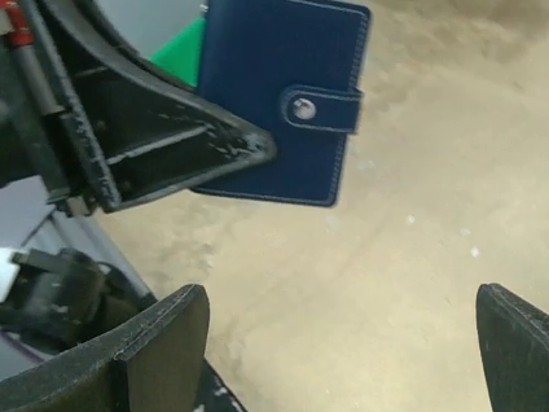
From the lens, the surface at (400, 12) is about 649 mm away.
In camera coordinates, the surface at (69, 61) has a depth of 261 mm.
Of the two, the surface at (452, 249) and the surface at (140, 130), the farther is the surface at (452, 249).
The Euclidean distance from the surface at (140, 130) to the surface at (301, 200) measures 88 mm.
